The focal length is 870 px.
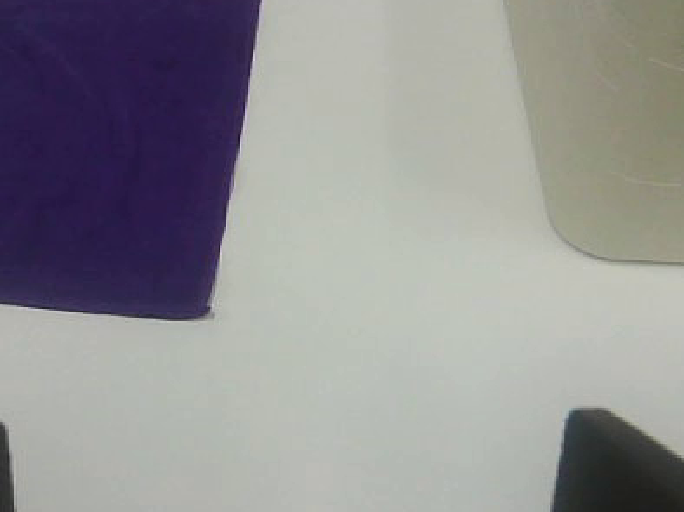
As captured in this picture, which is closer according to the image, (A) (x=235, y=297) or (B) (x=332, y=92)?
(A) (x=235, y=297)

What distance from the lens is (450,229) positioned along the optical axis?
49.2 centimetres

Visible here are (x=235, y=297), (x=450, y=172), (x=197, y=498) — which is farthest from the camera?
(x=450, y=172)

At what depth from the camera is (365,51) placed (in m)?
0.59

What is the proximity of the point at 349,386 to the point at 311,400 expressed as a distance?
2.0 centimetres

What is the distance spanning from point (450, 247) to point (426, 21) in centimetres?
20.8

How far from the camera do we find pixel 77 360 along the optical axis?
0.42 m

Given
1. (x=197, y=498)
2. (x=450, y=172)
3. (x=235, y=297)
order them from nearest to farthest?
(x=197, y=498) → (x=235, y=297) → (x=450, y=172)

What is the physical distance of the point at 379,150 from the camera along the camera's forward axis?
1.736 ft

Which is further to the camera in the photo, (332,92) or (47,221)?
(332,92)

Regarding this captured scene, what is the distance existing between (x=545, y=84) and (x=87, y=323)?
284mm

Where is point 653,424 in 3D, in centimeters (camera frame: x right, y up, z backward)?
(14.6, -7.9, -42.4)

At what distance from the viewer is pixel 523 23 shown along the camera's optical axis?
0.56 meters

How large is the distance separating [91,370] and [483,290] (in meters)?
0.21

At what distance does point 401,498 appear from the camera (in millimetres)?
387

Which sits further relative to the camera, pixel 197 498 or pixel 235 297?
pixel 235 297

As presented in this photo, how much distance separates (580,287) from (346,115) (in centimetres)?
17.8

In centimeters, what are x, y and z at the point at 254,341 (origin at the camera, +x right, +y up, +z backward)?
(-4.4, -4.3, -43.3)

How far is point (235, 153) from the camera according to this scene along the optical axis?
515mm

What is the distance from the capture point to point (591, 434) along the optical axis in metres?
0.11

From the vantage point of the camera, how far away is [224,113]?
0.54 metres

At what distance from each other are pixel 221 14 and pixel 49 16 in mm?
117

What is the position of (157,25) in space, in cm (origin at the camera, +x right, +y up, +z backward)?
(-12.6, 15.7, -58.5)
